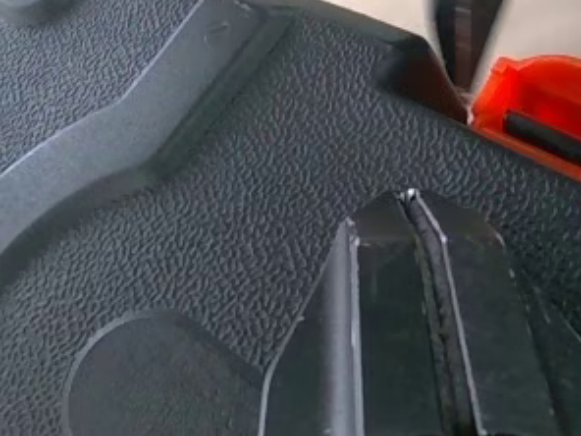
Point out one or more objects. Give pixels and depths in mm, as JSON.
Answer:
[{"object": "orange latch", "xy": [562, 112], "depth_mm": 129}, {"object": "closed black tool case", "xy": [93, 352], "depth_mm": 115}]

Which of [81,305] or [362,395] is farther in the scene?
[81,305]

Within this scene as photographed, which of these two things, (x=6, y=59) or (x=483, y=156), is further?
(x=6, y=59)

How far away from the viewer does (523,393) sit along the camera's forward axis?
61mm

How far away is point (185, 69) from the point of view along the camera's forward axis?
0.431 feet

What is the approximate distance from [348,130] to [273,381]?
0.189ft

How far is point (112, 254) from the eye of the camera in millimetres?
122

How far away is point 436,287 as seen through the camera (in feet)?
0.235

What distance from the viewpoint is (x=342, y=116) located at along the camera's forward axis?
11.9cm

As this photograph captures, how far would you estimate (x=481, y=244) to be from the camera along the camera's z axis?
81 mm

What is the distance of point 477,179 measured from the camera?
0.107 m

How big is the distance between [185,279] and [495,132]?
0.056 meters

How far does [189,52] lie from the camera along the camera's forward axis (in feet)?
0.437

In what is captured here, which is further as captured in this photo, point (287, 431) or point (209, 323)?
point (209, 323)

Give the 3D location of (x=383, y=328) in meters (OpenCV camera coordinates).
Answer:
(0.008, 0.009, 0.065)

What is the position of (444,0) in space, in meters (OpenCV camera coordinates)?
(0.028, -0.040, 0.139)

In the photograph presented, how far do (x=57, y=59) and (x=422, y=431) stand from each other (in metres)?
0.116

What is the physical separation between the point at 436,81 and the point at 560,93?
22 mm
